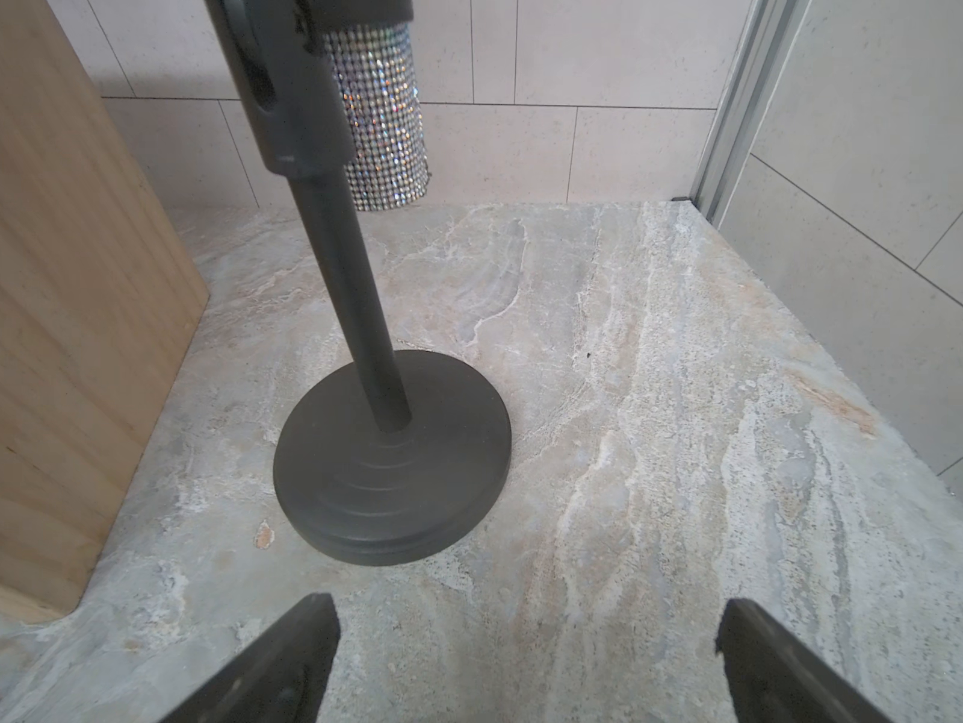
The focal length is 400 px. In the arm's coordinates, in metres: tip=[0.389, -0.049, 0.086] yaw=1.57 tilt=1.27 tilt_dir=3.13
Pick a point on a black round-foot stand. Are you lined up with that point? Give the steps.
Black round-foot stand: at (381, 495)
Going straight down, the gripper lands at: (521, 696)
Error right in the picture ≈ -0.063 m
Error up in the picture ≈ 0.063 m
Picture right, in the arm's axes = (cos(yaw), sin(yaw)) = (cos(1.57), sin(1.57)) = (0.001, 1.000)
Picture up, in the arm's axes = (-sin(yaw), cos(yaw)) = (-1.000, 0.001)
Move = error right × picture right + error up × picture up = -0.063 × (0.001, 1.000) + 0.063 × (-1.000, 0.001) = (-0.063, -0.063) m
Goal = tip + move = (0.389, -0.049) + (-0.063, -0.063) = (0.326, -0.112) m
Length of the move = √((-0.063)² + (-0.063)²) = 0.089 m
Lined up (within 0.02 m)? 0.089 ≥ 0.02, so no
